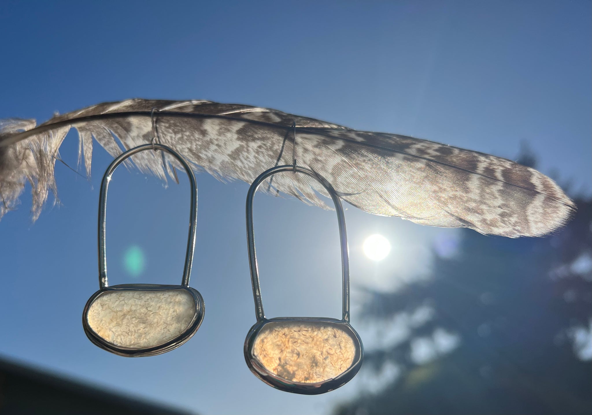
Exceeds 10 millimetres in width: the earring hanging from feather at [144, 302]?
yes
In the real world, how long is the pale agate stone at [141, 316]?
22 millimetres
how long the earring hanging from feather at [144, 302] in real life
45 millimetres
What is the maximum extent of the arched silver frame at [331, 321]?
45 millimetres
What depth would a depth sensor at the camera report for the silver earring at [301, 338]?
89 millimetres
